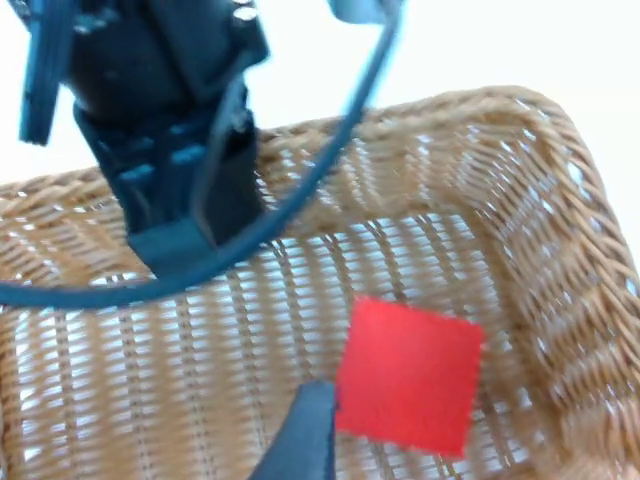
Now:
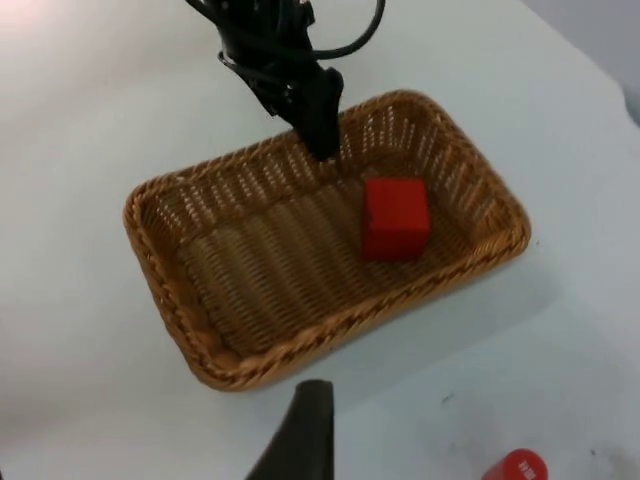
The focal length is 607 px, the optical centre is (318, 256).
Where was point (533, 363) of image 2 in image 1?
out of view
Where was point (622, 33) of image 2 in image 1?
out of view
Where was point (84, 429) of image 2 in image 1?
out of view
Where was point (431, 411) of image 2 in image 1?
out of view
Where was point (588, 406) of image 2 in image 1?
out of view
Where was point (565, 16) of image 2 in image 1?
out of view
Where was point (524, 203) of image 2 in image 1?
out of view
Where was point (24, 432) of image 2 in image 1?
out of view
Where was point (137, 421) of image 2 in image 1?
out of view
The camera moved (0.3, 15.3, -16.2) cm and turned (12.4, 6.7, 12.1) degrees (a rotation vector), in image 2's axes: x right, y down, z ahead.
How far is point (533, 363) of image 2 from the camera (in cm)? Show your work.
In image 1: out of view, so can't triangulate
Depth ~ 50.1 cm
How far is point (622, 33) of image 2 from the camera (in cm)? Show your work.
In image 1: out of view, so can't triangulate
Depth ~ 64.9 cm
